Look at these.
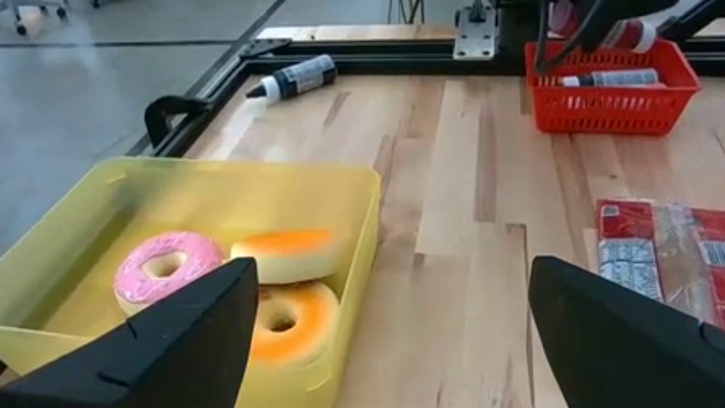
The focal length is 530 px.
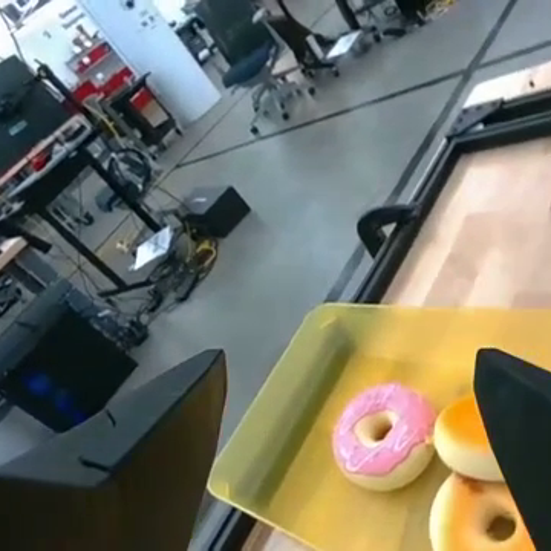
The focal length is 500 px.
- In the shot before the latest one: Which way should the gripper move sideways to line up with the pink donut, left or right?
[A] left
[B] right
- A
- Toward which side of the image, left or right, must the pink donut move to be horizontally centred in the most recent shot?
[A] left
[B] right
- A
